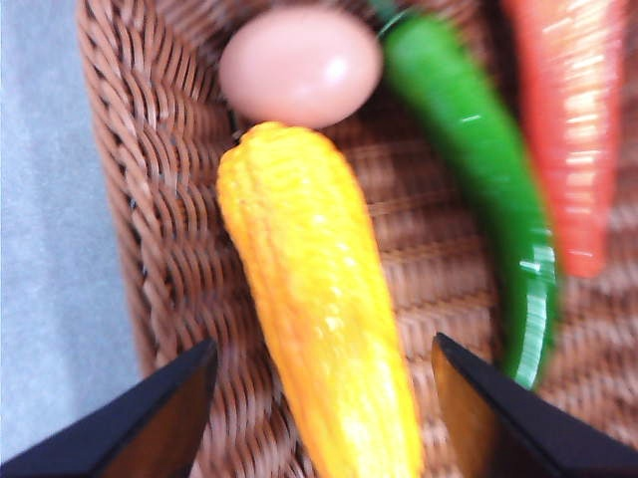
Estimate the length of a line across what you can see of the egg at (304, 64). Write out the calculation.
Real size ≈ 6.0 cm
Edges: (221, 55), (381, 74)
Size in pixels = sqrt((381 - 221)^2 + (74 - 55)^2) = 161 px
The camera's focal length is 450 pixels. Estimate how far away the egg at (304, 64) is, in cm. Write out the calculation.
Distance = focal length * real size / size in pixels = 450 * 6.0 / 161 = 16.8 cm
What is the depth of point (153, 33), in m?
0.158
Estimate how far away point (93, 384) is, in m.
0.195
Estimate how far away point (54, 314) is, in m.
0.199
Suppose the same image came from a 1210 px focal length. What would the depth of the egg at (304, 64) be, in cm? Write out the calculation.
Distance = focal length * real size / size in pixels = 1210 * 6.0 / 161 = 45.1 cm
